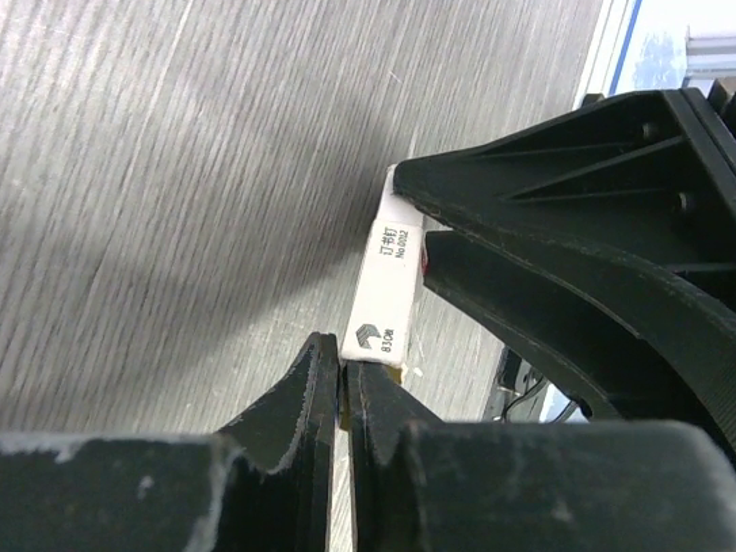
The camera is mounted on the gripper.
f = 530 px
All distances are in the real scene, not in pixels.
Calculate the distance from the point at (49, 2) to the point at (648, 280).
0.131 m
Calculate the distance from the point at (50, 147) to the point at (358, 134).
0.095 m
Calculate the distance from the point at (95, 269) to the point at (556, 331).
0.126 m
